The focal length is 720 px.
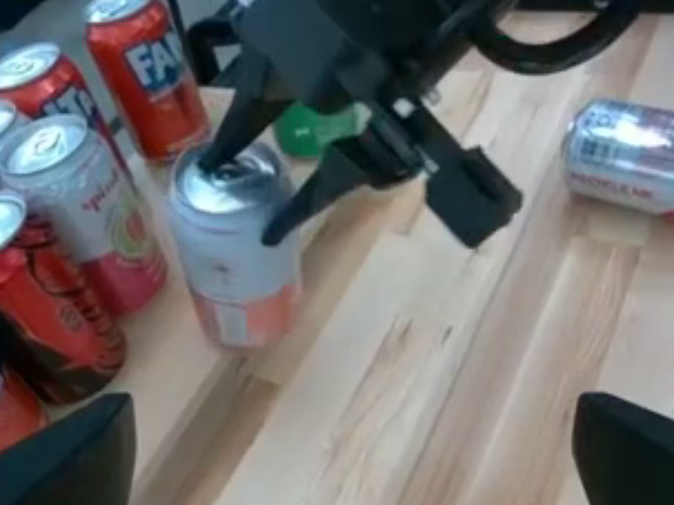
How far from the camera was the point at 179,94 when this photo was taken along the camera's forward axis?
55.2cm

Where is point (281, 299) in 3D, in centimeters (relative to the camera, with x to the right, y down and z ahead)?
(-3.0, 2.5, 37.5)

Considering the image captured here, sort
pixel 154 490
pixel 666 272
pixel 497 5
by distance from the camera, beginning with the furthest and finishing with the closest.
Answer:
1. pixel 666 272
2. pixel 154 490
3. pixel 497 5

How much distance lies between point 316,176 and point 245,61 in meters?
0.057

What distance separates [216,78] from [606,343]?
461mm

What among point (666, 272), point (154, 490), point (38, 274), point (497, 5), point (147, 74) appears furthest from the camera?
point (147, 74)

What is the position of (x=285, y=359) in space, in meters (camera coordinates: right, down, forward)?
(-0.035, 0.071, 0.475)

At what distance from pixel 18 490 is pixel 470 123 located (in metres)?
0.583

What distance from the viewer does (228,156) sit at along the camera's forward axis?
344 mm

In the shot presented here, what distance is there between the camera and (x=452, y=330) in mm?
466

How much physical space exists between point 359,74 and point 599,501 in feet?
0.559

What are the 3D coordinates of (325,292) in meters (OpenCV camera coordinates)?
(-0.009, 0.029, 0.512)

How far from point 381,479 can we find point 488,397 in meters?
0.080

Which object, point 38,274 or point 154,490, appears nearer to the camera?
point 38,274

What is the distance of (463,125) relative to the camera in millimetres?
618

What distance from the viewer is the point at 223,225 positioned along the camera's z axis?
0.334m

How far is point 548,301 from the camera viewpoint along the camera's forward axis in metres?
0.468

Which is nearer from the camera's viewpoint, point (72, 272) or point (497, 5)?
point (497, 5)

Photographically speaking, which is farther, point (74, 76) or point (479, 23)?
point (74, 76)

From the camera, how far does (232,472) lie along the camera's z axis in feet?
1.382

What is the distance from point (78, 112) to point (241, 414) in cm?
23.6

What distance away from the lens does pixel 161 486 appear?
15.89 inches

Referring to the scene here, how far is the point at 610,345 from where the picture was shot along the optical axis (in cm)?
43.5
